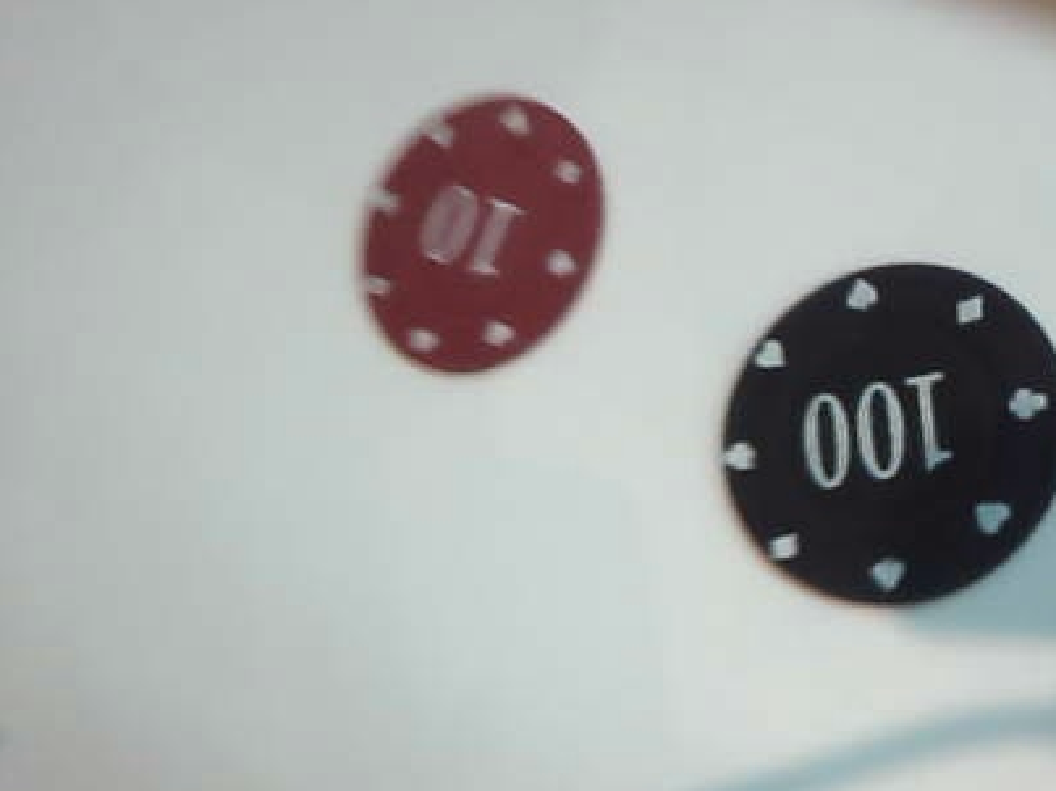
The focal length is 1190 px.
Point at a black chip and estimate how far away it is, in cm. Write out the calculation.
Position in the image: (894, 436)
Edges: (896, 265), (896, 601)
Apparent size = 601 - 265 = 336 px
Physical size ≈ 3.8 cm
Depth = focal length * physical size / apparent size = 1190 * 3.8 / 336 = 13.5 cm
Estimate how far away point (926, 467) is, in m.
0.131
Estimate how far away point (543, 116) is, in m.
0.162
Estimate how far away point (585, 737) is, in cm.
14.6
